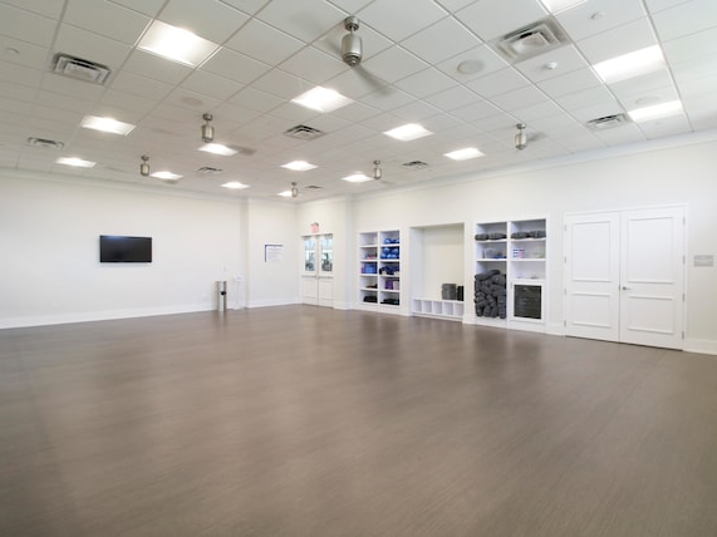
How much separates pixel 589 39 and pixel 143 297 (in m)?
10.2

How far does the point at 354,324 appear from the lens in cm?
855

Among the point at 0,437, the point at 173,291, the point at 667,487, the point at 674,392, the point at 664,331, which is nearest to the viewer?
the point at 667,487

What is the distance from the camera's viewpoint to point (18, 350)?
5.89m

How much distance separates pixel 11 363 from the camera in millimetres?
5160

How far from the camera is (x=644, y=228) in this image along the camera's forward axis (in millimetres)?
6321

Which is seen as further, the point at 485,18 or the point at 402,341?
the point at 402,341

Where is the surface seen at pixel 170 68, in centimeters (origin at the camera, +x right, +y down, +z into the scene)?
(-190, -202, 386)

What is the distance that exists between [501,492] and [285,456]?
4.63 ft

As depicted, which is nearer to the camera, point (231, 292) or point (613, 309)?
point (613, 309)

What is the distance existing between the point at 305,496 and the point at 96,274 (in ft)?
30.0

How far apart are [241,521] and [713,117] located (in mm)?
7196

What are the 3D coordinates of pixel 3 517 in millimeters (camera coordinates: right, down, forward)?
(-1896, 1329, 2031)

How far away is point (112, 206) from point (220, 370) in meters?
6.82

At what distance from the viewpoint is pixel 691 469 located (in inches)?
101

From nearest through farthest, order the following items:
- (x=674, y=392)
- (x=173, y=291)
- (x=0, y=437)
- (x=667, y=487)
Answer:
(x=667, y=487) → (x=0, y=437) → (x=674, y=392) → (x=173, y=291)

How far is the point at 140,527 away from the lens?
6.37ft

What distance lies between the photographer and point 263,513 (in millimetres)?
2052

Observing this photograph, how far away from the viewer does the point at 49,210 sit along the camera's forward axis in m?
8.49

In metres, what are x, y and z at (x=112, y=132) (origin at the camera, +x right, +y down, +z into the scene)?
(-3.71, -2.05, 5.75)

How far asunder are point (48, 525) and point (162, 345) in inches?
182

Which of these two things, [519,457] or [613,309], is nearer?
[519,457]

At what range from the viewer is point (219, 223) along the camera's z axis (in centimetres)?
1125
